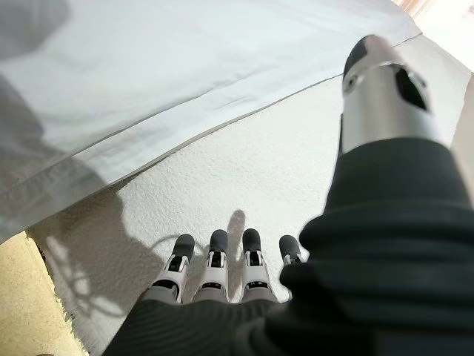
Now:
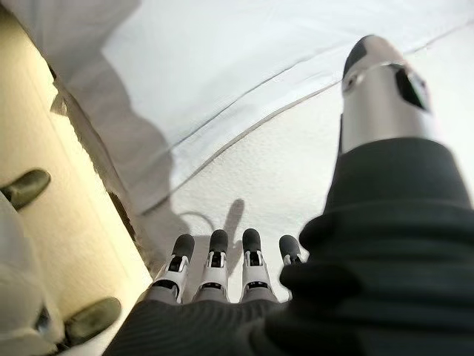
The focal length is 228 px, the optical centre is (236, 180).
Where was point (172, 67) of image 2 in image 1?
[79, 102]
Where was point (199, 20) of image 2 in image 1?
[113, 52]
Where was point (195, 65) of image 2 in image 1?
[106, 99]
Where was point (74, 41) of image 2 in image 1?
out of view
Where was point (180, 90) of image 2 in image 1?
[86, 125]
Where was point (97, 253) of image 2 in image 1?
[30, 306]
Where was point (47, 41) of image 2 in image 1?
out of view
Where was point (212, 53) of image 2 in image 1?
[126, 86]
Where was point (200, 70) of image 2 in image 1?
[110, 103]
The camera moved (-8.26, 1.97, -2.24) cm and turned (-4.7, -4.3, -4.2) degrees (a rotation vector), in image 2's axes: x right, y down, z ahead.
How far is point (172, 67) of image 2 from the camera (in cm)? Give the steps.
Match in image 1: (79, 102)
Lens distortion: small
With the camera's turn undone = (79, 102) rotated by (4.7, 4.3, 4.2) degrees = (105, 74)
Disparity in x = 105 - 172 = -67 px
Pixels from centre = 105 - 236 = -131 px
Depth = (focal length * move right - pixels from centre * move ahead) / disparity = (228 * (-8.26) - (-131) * (-2.24)) / (-67) = (-1883.28 - 293.44) / (-67) = -2176.72 / (-67) = 32.5 cm
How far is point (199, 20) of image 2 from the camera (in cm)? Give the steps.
Match in image 1: (113, 52)
Lens distortion: small
With the camera's turn undone = (113, 52) rotated by (4.7, 4.3, 4.2) degrees = (139, 23)
Disparity in x = 139 - 199 = -60 px
Pixels from centre = 139 - 236 = -97 px
Depth = (focal length * move right - pixels from centre * move ahead) / disparity = (228 * (-8.26) - (-97) * (-2.24)) / (-60) = (-1883.28 - 217.28) / (-60) = -2100.56 / (-60) = 35.0 cm
